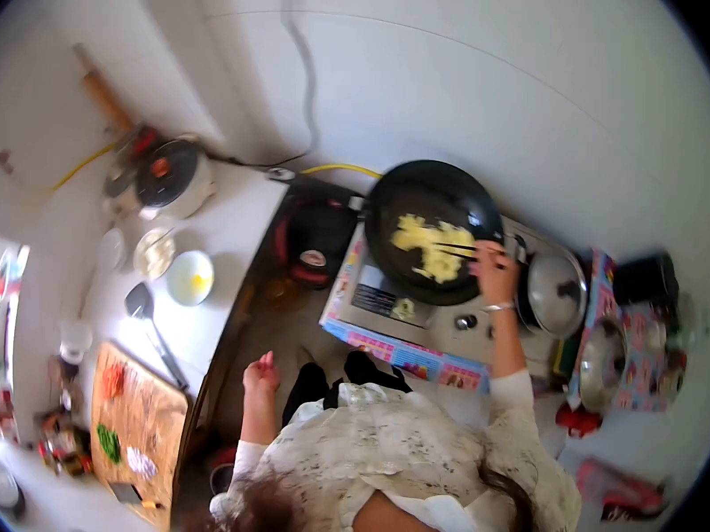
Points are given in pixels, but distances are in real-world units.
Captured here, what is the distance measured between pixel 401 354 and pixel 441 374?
5.48 inches

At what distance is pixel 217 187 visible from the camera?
2.351 ft

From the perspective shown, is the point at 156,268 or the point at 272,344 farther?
the point at 272,344

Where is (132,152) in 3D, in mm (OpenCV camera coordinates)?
(-660, -346, 565)

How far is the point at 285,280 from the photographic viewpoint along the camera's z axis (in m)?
1.135

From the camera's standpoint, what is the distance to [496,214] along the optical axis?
0.564 meters

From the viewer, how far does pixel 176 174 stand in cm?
60.9

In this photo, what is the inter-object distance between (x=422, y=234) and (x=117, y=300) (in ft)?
2.977

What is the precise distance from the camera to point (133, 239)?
66.1cm

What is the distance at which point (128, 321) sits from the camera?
609 millimetres

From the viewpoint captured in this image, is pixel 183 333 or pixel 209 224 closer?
pixel 183 333

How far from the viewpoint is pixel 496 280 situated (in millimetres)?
392

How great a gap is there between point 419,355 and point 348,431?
519 mm

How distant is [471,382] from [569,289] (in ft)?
1.321

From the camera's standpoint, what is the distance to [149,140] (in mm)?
576

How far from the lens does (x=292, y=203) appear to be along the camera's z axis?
1.135 meters

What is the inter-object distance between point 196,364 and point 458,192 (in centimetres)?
78.3

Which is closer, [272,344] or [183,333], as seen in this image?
[183,333]

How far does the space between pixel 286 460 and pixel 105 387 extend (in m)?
0.790

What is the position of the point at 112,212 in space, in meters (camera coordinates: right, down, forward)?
(-0.751, -0.171, 0.592)

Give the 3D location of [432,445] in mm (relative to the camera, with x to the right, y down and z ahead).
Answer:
(79, 175, 219)
